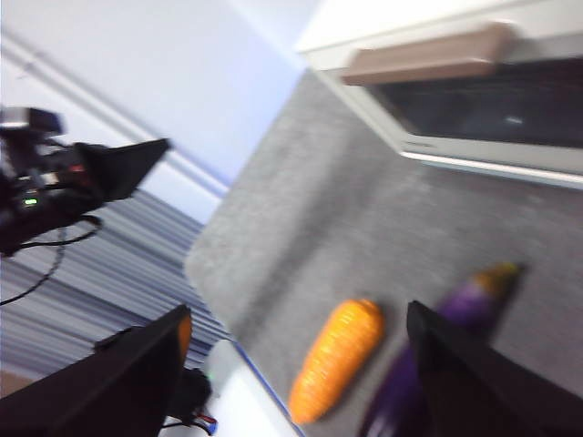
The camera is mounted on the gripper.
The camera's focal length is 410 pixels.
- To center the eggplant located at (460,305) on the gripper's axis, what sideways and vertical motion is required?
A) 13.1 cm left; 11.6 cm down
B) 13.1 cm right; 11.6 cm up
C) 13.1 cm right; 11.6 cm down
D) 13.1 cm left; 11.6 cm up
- C
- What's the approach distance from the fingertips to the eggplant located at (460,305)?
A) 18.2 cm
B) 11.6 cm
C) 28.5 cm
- A
